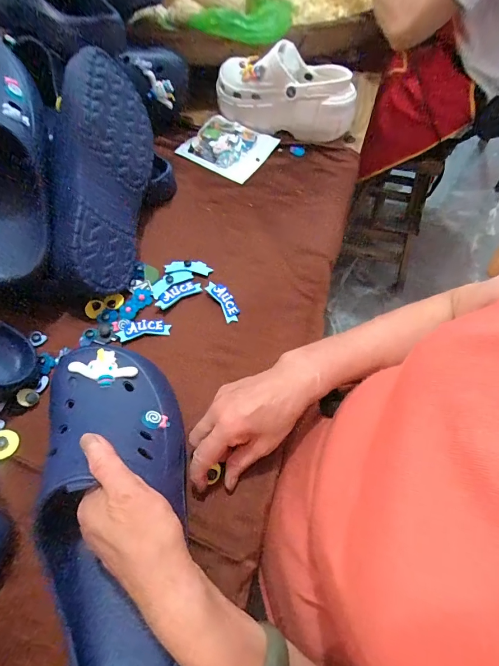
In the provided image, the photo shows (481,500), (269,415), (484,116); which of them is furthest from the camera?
(484,116)

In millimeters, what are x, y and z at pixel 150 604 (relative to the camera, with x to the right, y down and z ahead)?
(-63, 172, 230)

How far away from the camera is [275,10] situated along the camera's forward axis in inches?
25.18

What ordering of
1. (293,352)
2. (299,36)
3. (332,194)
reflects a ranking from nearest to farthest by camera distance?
1. (293,352)
2. (332,194)
3. (299,36)

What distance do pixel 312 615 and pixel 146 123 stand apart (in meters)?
0.601

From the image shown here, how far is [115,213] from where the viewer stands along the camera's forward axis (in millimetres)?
449

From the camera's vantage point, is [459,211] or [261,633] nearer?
[261,633]

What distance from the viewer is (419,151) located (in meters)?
0.884

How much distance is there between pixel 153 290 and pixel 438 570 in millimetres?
395

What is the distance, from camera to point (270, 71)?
1.812 ft

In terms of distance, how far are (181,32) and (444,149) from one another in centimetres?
67.1

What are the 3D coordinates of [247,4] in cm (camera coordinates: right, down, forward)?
(-0.5, -58.2, 63.4)

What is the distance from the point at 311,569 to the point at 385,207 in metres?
1.352

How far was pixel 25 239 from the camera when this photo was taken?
398mm

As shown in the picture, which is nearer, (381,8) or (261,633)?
(261,633)

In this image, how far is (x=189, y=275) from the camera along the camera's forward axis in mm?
476

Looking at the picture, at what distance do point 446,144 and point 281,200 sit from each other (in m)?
0.602

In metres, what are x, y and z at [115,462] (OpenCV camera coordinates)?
(-0.097, 0.093, 0.259)

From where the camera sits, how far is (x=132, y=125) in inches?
18.83

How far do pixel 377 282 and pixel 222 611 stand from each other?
1161mm

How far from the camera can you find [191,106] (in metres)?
0.679

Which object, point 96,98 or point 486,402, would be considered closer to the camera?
point 486,402

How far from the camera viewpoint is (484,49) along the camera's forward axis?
2.258ft
